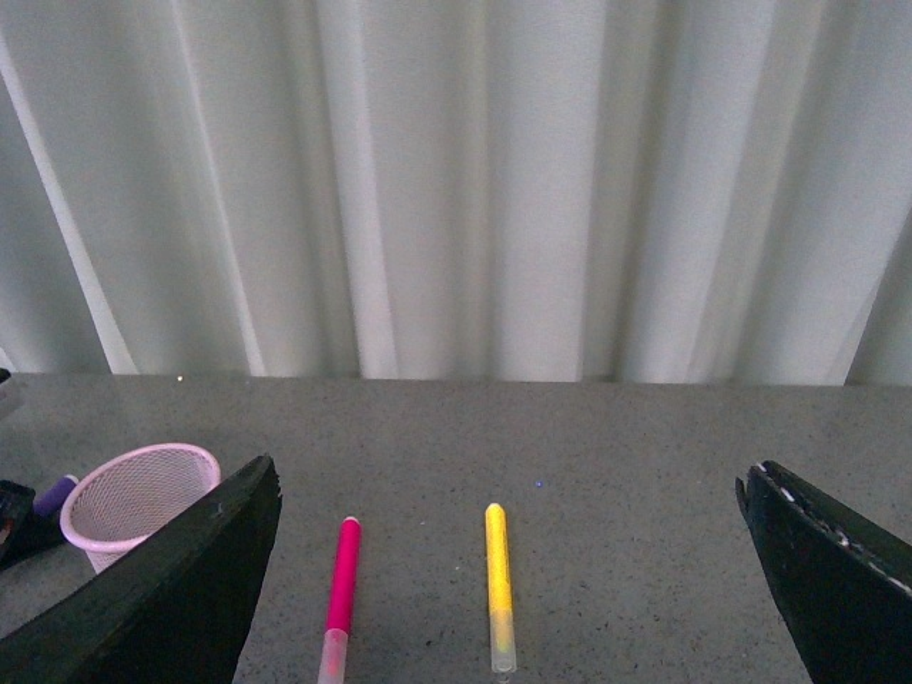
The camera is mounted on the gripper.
### In the camera image, which way does the gripper travel when it goes straight from the yellow pen @ (495, 519) over to the pink pen @ (349, 533): left or right?
left

### Imagine showing someone this image flipped left-to-right; which object would they see farther right, the yellow pen @ (495, 519) or the pink pen @ (349, 533)?
the pink pen

